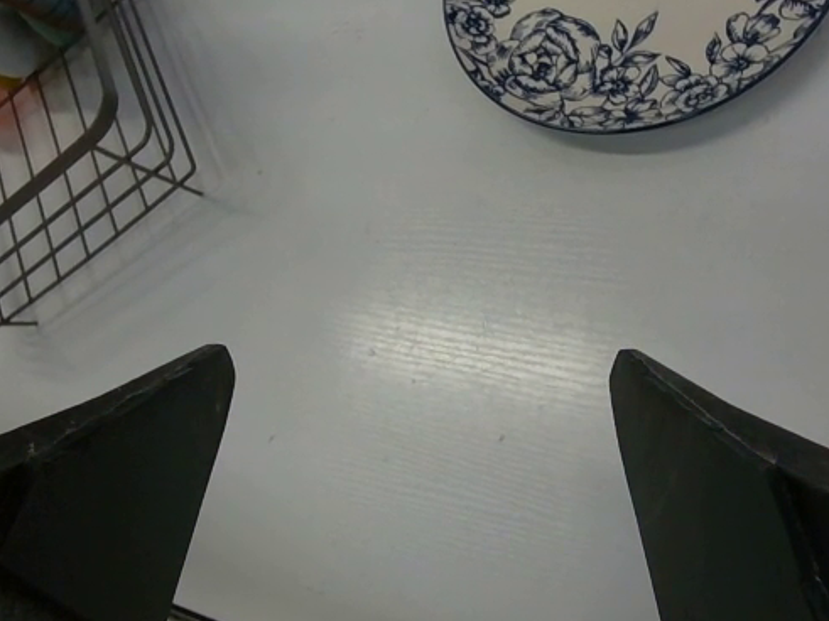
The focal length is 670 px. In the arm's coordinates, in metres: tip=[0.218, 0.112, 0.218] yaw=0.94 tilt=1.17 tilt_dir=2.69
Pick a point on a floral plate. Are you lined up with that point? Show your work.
Floral plate: pixel (615, 4)
Spot straight below the gripper: (601, 416)
Offset right in the picture ~ 0.024 m
Offset up in the picture ~ 0.226 m
Picture right, in the arm's axes = (cos(yaw), sin(yaw)) = (cos(0.94), sin(0.94)) = (0.590, 0.808)
Picture up, in the arm's axes = (-sin(yaw), cos(yaw)) = (-0.808, 0.590)
Move = offset right * picture right + offset up * picture up = 0.024 * (0.590, 0.808) + 0.226 * (-0.808, 0.590) = (-0.168, 0.153) m
Target = tip + move = (0.218, 0.112) + (-0.168, 0.153) = (0.050, 0.265) m
Distance to move = sqrt((-0.168)**2 + 0.153**2) = 0.227 m
Lined up (within 0.02 m)? 0.227 >= 0.02, so no
